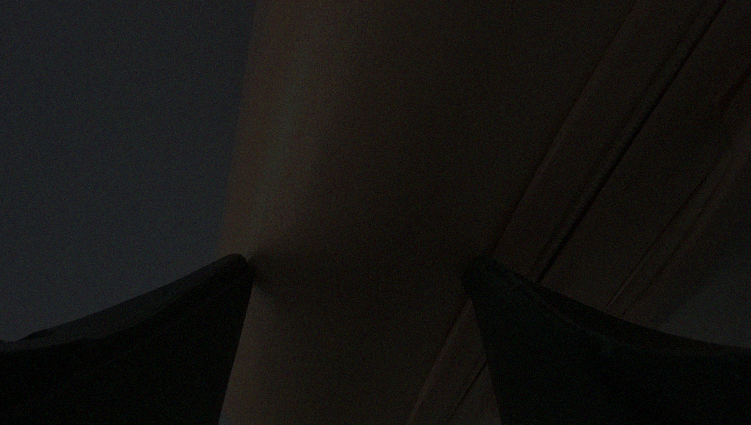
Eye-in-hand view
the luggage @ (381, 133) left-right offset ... right 0.7 centimetres
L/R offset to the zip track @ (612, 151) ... right 9.5 centimetres
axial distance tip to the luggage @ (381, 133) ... 2.1 centimetres
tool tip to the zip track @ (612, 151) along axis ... 3.0 centimetres
